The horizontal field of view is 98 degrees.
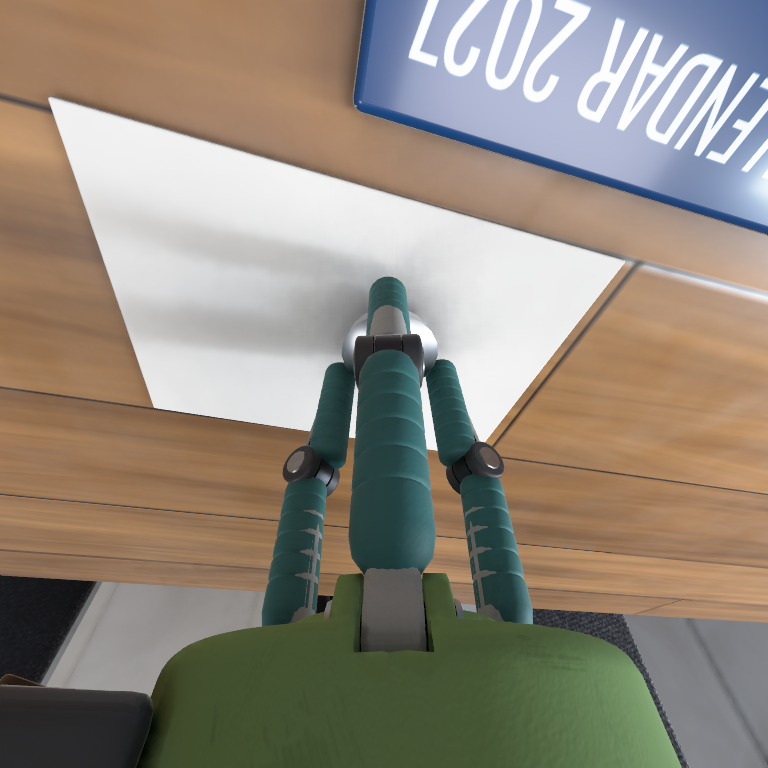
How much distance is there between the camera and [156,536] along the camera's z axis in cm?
32.5

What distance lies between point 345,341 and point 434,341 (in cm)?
3.6

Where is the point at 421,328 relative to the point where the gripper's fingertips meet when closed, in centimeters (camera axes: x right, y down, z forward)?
(1.2, -1.4, -0.5)

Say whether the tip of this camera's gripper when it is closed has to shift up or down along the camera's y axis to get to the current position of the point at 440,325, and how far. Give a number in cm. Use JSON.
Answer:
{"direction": "up", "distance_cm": 2.0}

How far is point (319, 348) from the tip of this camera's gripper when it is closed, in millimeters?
44

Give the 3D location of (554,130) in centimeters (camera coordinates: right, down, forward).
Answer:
(4.9, -7.4, 9.6)

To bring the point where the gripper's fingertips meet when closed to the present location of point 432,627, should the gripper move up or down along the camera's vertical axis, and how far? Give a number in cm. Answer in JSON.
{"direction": "down", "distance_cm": 3.5}

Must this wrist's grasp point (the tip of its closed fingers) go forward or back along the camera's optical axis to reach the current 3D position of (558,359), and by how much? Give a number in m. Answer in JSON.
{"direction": "forward", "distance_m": 0.036}

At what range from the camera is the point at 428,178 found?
0.11m

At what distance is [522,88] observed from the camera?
0.09 m

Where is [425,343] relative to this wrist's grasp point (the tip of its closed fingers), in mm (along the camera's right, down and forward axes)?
(14, -9, -2)

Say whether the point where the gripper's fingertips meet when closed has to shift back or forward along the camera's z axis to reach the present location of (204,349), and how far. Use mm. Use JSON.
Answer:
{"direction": "forward", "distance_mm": 28}

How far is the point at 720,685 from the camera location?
206.8 centimetres

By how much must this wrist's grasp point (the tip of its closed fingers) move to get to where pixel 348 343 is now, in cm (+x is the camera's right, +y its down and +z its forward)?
(-1.7, -0.9, -0.1)

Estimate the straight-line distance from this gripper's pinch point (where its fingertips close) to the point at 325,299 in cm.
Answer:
4.1

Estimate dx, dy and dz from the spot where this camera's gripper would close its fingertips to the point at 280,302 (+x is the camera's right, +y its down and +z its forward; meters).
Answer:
(-0.047, -0.028, 0.010)

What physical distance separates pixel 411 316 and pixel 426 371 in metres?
0.03

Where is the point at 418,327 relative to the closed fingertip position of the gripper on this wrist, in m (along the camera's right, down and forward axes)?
(0.011, -0.015, -0.006)

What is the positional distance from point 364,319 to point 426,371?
0.119 ft

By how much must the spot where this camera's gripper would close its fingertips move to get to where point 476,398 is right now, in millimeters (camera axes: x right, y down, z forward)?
(49, 15, 52)
